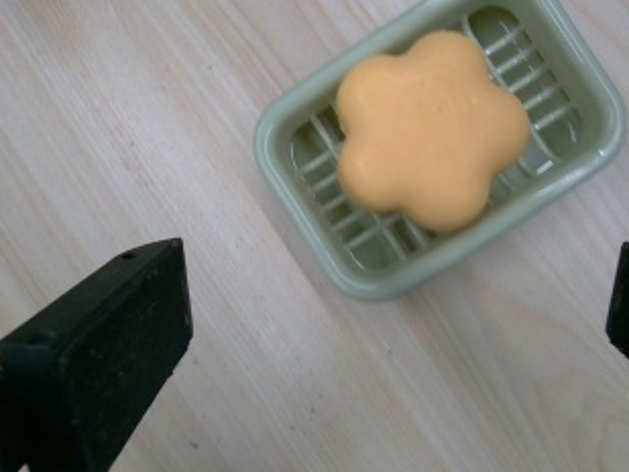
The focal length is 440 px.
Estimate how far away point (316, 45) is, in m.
0.192
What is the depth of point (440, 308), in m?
0.191
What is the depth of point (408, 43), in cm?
16.4
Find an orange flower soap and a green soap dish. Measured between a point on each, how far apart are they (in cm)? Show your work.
Orange flower soap: pixel (430, 129), depth ≈ 13.6 cm
Green soap dish: pixel (581, 161), depth ≈ 15.4 cm
Offset across the image ≈ 5.6 cm
Depth offset = 15.4 - 13.6 = 1.8 cm
Total distance = √(offset across the image² + depth offset²) = √(5.6² + 1.8²) = 5.9 cm
